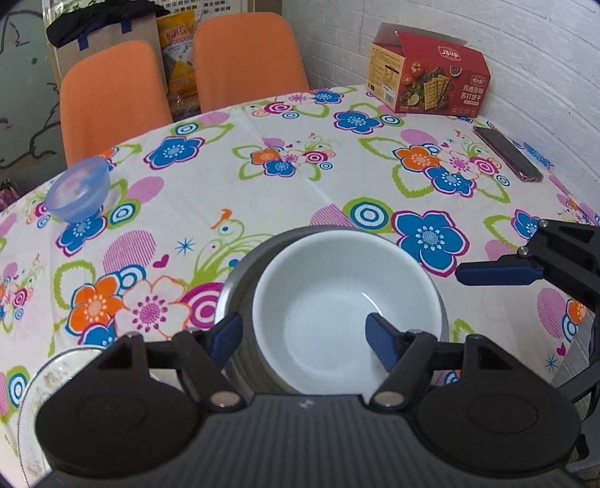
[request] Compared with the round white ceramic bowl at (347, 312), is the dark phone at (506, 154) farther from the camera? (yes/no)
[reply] yes
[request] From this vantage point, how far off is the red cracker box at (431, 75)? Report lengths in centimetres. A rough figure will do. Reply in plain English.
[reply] Roughly 39 cm from the viewpoint.
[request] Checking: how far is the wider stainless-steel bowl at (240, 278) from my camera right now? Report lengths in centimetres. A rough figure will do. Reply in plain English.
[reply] Close to 17 cm.
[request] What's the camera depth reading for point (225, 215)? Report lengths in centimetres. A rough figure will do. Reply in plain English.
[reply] About 27 cm.
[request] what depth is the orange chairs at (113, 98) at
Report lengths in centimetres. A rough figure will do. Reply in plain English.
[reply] Estimated at 56 cm.
